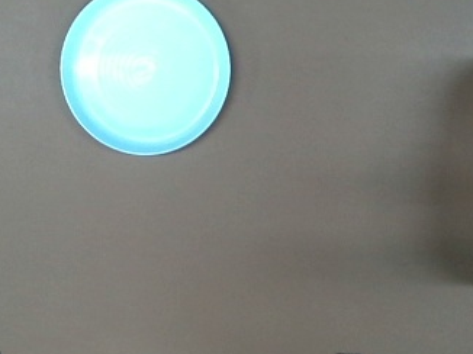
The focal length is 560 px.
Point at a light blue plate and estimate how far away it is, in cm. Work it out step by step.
Location: (145, 61)
Endpoints: (61, 68), (229, 68)
Apparent span = 229 - 61 = 168 px
True span ≈ 18.5 cm
Depth = focal length × true span / apparent span = 560 × 18.5 / 168 = 61.7 cm
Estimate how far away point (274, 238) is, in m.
0.647
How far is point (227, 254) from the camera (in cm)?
65.2
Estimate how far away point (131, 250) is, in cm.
65.5
